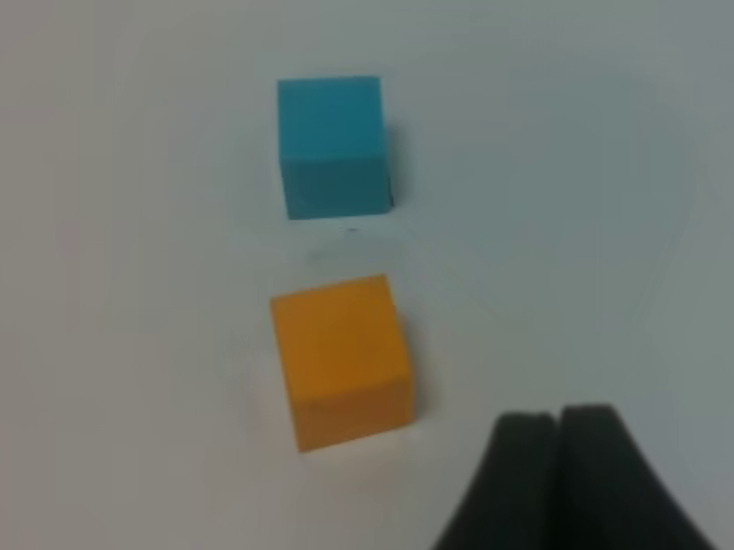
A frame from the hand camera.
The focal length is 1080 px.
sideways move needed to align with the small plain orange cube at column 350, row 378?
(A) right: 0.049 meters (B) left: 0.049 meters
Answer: (B)
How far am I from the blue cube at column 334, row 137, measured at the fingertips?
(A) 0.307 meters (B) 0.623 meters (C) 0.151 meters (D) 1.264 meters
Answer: (A)
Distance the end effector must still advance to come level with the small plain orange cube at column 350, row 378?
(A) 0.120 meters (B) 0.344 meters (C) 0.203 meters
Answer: (C)
